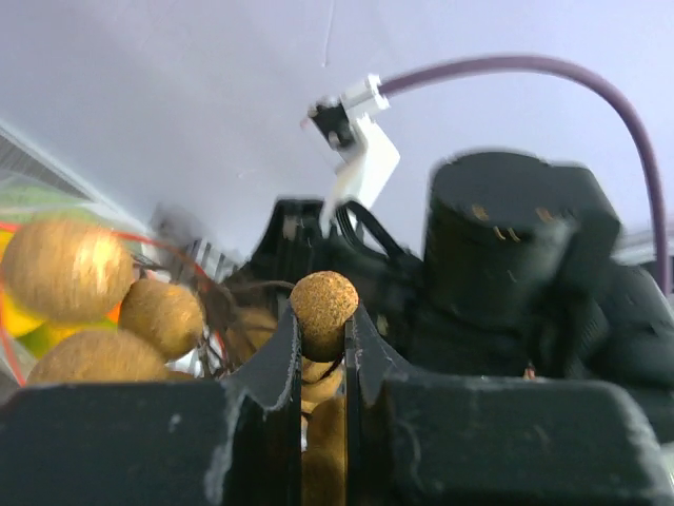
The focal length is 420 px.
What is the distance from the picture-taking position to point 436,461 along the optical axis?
0.097 ft

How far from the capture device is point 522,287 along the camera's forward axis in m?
0.16

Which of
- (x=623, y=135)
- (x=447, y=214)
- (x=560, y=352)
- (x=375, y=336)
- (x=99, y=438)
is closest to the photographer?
(x=99, y=438)

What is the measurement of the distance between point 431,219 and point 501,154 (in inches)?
1.62

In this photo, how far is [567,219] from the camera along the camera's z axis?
14.3 centimetres

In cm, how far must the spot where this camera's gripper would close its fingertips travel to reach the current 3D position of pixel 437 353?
7.3

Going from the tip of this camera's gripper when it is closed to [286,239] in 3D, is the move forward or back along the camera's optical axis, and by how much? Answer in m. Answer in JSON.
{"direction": "forward", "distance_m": 0.068}

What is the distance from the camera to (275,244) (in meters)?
0.23

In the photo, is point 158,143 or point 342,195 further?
point 158,143

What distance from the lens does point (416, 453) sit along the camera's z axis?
0.100 ft

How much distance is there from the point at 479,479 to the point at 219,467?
0.02m

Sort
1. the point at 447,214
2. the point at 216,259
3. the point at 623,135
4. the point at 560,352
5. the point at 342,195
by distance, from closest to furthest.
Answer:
the point at 447,214 → the point at 560,352 → the point at 342,195 → the point at 623,135 → the point at 216,259

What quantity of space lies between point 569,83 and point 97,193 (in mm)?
541

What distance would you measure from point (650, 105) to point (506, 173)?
1.362 feet

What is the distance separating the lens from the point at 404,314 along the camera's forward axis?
0.20 meters

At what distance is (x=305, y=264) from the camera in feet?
0.69

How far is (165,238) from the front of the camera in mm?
595

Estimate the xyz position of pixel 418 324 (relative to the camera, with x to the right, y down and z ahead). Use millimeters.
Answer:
(38, 33, 196)

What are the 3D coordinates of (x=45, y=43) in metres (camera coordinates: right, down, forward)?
(-0.276, -0.199, 0.386)

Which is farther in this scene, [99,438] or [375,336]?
[375,336]

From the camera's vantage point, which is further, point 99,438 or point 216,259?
point 216,259

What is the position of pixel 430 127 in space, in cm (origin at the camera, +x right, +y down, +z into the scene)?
(10.3, -14.3, 46.0)

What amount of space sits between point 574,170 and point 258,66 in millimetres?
335

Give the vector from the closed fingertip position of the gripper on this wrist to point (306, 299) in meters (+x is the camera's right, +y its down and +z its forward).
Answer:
(-0.006, -0.005, -0.025)

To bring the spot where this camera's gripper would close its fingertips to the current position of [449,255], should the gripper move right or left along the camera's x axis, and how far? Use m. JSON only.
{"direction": "right", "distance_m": 0.048}

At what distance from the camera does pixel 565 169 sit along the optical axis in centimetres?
16.3

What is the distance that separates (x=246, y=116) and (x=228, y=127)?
1.08 inches
